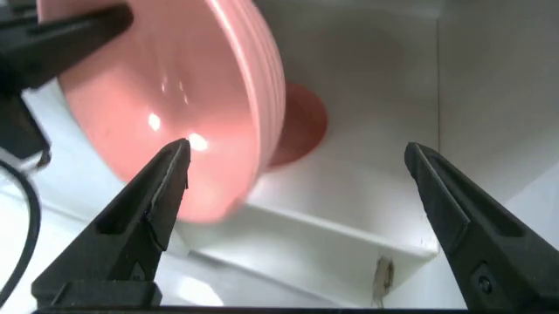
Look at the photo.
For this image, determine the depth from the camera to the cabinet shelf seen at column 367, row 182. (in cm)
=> The cabinet shelf seen at column 367, row 182 sits about 35 centimetres away.
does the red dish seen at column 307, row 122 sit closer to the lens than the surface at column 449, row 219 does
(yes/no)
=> No
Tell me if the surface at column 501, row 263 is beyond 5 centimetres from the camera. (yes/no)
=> Yes
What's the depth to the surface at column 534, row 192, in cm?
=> Depth: 15 centimetres.
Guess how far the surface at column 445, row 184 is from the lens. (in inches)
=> About 4 inches from the camera.
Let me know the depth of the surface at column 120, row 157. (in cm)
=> I'd say 20 centimetres.
